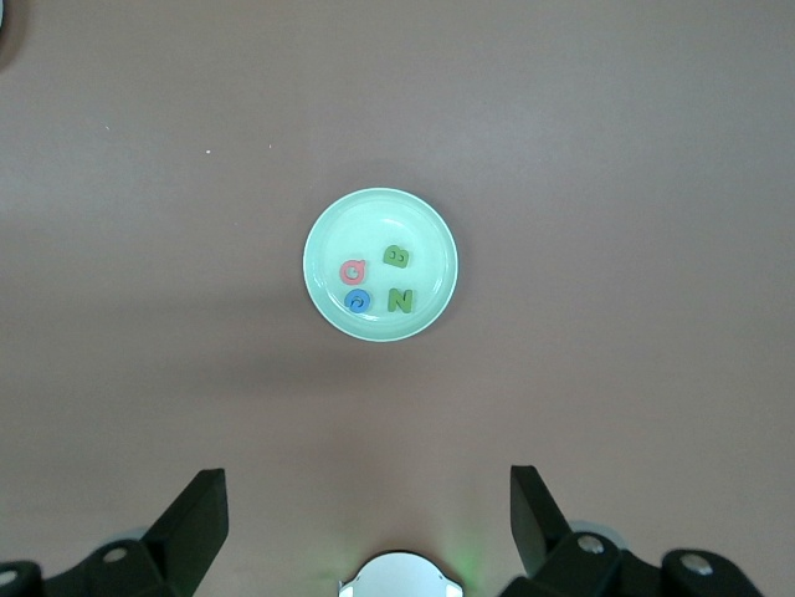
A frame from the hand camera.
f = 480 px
(1) width of the green plate at (379,251)?
Solution: Around 0.198 m
(2) How far into the scene is the green plate at (379,251), counting from the camera?
Solution: Around 0.633 m
